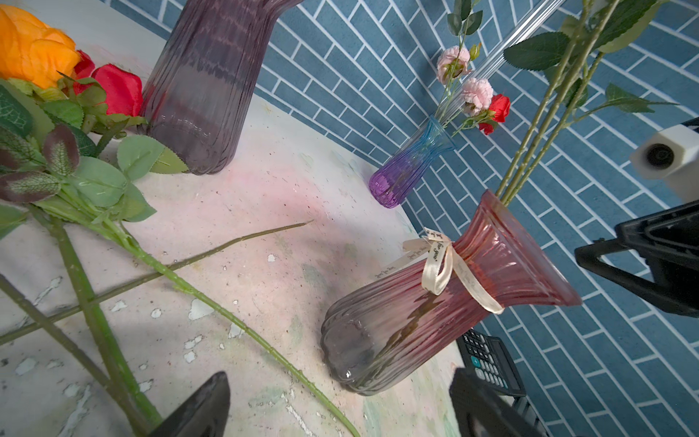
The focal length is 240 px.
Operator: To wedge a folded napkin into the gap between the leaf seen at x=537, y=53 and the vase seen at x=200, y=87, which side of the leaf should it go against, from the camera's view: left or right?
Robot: left
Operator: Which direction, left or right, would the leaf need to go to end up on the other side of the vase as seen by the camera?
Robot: left
